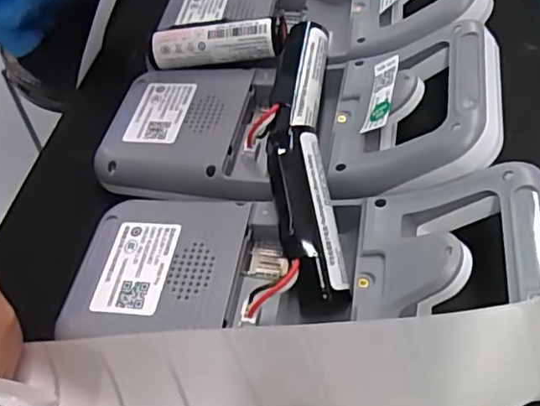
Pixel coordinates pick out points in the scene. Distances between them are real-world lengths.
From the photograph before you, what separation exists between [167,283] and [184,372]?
0.125 ft

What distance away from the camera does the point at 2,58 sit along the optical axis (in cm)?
83.6

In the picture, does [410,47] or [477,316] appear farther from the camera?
[410,47]

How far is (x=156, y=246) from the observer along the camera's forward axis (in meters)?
0.224

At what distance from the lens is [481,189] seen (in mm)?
194

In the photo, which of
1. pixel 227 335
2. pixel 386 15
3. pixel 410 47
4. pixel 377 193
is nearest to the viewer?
pixel 227 335

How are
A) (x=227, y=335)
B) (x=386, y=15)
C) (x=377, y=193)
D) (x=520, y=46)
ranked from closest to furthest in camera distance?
(x=227, y=335)
(x=377, y=193)
(x=386, y=15)
(x=520, y=46)

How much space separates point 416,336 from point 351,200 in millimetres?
88

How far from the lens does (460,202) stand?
0.200 meters

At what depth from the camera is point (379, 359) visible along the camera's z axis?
148 millimetres

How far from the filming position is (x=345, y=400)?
15.8cm

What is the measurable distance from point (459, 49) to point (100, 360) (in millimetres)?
177

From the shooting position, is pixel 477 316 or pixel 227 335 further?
pixel 227 335

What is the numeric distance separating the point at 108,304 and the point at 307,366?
8.5 cm

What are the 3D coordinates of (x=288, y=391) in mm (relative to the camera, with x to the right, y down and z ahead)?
(5, 53, 167)

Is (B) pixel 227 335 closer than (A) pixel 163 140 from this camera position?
Yes

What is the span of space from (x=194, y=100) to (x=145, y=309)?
10.8cm

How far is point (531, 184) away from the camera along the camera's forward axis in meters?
0.183

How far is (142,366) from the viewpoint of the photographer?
0.191 meters

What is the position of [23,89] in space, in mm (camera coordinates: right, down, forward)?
(-341, -157, 810)

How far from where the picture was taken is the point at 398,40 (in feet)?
0.855

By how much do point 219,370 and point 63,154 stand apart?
0.694 metres

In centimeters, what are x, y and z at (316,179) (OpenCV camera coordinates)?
(1.7, -0.9, 21.2)
